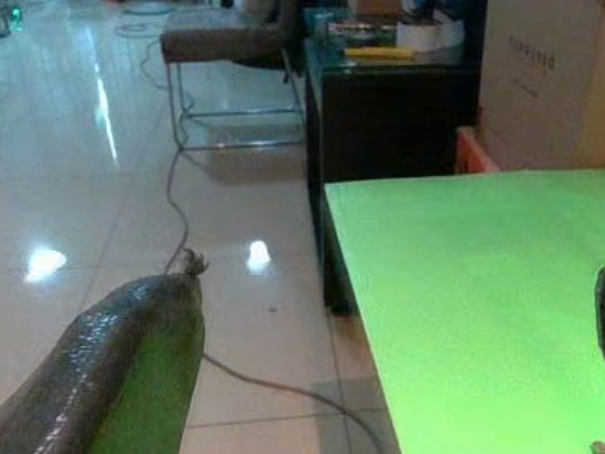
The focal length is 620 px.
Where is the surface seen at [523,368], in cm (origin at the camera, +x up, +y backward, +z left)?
(-9.4, -39.8, -14.7)

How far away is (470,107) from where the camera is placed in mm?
1044

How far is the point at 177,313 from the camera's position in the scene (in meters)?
0.091

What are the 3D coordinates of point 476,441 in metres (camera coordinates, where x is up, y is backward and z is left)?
(-0.123, -0.345, -0.099)

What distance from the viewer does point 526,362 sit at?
0.402 m

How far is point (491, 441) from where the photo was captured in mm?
344

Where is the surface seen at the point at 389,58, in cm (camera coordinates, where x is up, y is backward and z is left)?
(29.0, -105.4, -15.1)

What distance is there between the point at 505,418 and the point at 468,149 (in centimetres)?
71.2

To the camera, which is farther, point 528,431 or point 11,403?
point 528,431

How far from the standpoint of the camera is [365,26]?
3.977ft

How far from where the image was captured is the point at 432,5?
130.1 centimetres

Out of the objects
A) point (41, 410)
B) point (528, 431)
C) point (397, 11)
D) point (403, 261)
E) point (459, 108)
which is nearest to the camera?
point (41, 410)

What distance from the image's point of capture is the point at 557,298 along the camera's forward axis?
46.6 cm

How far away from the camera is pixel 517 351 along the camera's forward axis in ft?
1.352

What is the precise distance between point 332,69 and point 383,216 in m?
0.481

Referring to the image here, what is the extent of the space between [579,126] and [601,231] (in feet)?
0.555

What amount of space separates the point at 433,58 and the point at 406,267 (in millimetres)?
651

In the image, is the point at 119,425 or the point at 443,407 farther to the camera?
the point at 443,407

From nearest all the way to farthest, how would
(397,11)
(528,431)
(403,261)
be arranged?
(528,431) → (403,261) → (397,11)

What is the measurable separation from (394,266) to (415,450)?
7.76 inches

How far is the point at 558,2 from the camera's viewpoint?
706mm

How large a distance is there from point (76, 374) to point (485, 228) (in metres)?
0.535
